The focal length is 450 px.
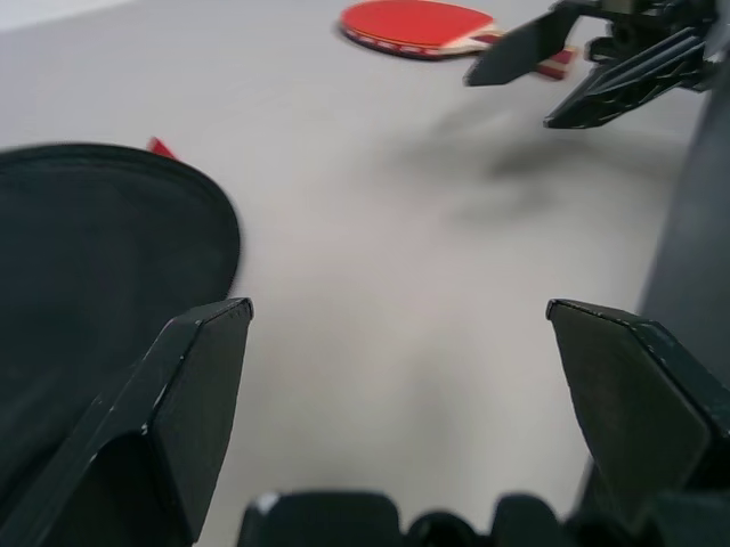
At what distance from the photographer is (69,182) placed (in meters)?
0.255

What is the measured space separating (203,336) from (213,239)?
0.167 metres

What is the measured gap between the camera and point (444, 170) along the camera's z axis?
0.296 m

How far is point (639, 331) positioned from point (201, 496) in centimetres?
7.6

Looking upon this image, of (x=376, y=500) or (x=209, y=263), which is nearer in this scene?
(x=376, y=500)

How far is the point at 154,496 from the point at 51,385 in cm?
14.3

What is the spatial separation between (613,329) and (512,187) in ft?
0.731

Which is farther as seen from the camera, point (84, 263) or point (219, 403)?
point (84, 263)

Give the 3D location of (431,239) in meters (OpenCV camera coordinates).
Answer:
(0.036, -0.019, 0.244)

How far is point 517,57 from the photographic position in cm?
25.6

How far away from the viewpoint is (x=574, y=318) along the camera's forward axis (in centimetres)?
9.4

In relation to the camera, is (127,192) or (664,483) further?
(127,192)

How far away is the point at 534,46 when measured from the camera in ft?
0.832

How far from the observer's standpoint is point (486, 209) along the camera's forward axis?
0.877 ft

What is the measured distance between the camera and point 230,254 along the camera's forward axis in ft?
0.736

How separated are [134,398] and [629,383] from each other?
0.251 feet

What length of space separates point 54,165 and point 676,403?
1.046 feet

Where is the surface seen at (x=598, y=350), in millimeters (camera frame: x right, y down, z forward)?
(44, 14, 84)

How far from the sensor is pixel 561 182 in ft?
0.956

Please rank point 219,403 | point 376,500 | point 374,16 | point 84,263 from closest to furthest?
point 376,500 < point 219,403 < point 84,263 < point 374,16

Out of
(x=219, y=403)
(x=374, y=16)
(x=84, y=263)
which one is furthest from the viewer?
(x=374, y=16)

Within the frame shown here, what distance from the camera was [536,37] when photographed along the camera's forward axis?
250mm

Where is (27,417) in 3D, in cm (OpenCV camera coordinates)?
(-12.3, 5.2, 16.2)
